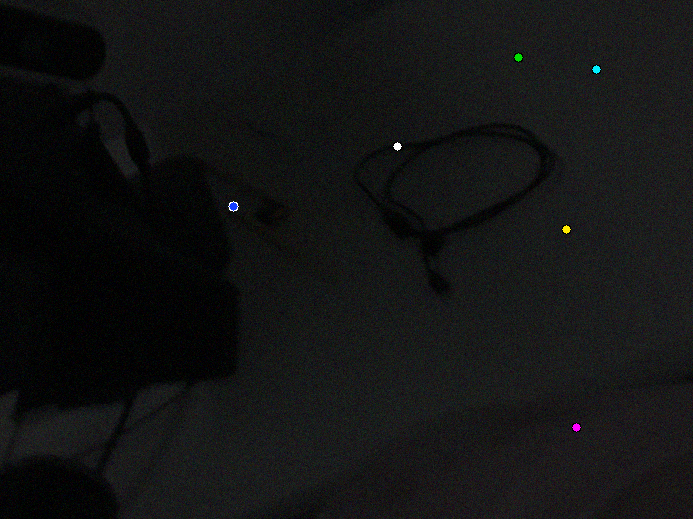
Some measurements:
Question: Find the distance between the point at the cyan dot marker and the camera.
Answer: That's 0.891 meters.

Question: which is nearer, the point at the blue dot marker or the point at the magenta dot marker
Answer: The point at the magenta dot marker, I think.

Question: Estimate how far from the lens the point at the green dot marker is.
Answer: It's 0.955 meters away.

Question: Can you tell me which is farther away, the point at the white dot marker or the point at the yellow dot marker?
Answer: Farther: the point at the white dot marker

